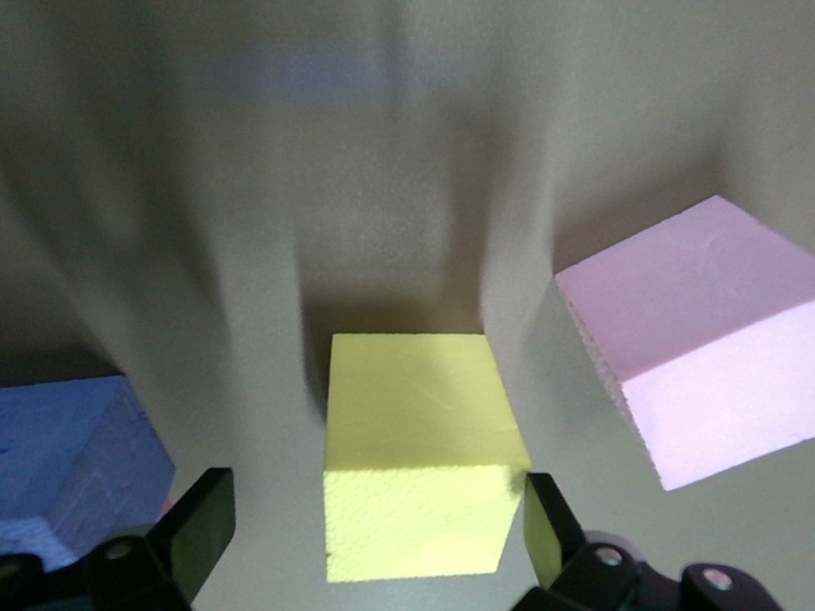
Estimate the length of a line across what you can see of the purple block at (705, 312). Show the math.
Physical size ≈ 8.1 cm
Edge pixels: (661, 223), (773, 450)
Size in pixels = √((773 − 661)² + (450 − 223)²) = 253 px
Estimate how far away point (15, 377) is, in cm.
18.3
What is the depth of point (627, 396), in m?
0.14
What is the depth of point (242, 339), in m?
0.18
